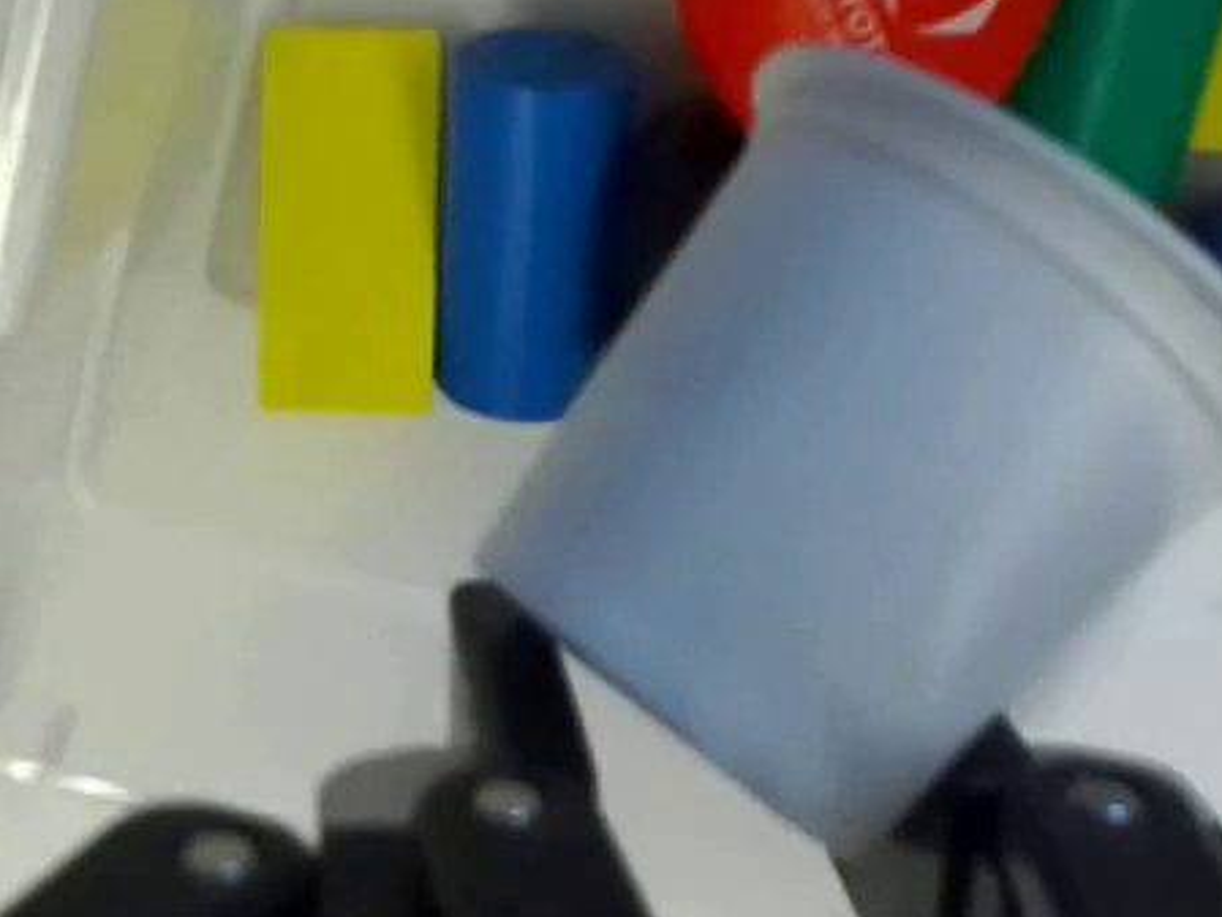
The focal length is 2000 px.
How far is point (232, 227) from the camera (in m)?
0.362
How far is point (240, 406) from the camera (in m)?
0.383
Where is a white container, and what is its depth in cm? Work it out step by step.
Location: (937, 395)
Edges: (670, 726), (1104, 181)
Apparent size = √((1104 - 670)² + (726 - 181)²) = 697 px
True size ≈ 4.8 cm
Depth = focal length · true size / apparent size = 2000 · 4.8 / 697 = 13.8 cm
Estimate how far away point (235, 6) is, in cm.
34.0
